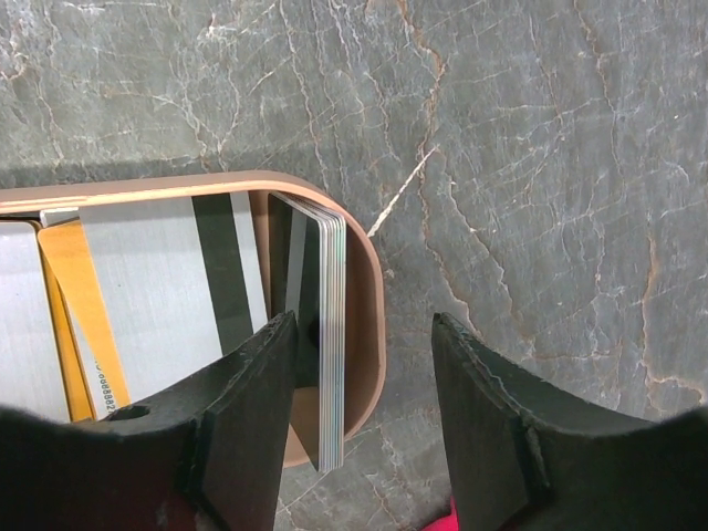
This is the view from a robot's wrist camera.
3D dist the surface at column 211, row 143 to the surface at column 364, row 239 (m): 0.071
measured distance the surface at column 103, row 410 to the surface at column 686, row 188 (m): 0.266
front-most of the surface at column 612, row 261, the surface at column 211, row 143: surface at column 211, row 143
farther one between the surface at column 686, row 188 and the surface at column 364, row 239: surface at column 686, row 188
